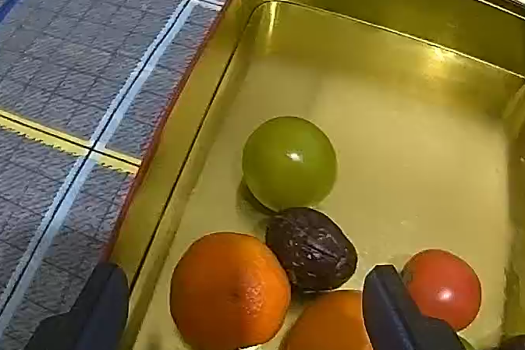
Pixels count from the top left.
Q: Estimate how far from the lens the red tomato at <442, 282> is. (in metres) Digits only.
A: 0.152
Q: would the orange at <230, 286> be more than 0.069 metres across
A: No.
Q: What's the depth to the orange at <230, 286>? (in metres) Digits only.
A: 0.143
